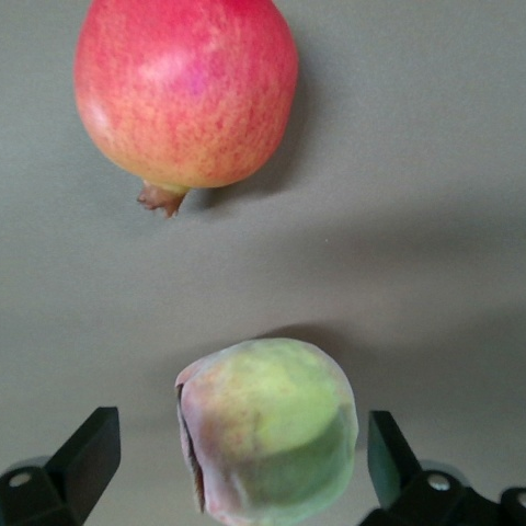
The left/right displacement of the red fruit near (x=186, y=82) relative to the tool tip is 0.6 inches to the left.
